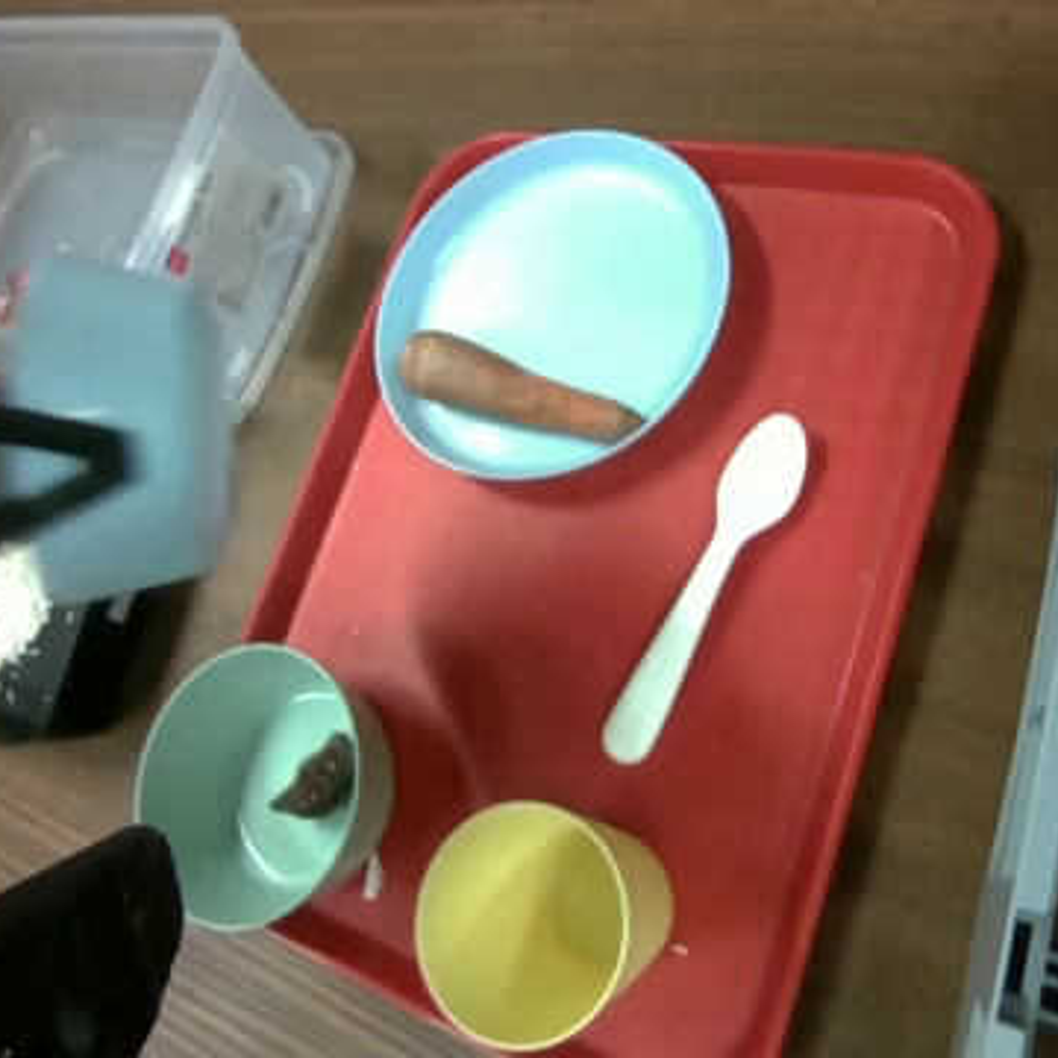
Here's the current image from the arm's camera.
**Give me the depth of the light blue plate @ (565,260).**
about 47.8 cm

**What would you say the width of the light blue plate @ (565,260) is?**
about 18.4 cm

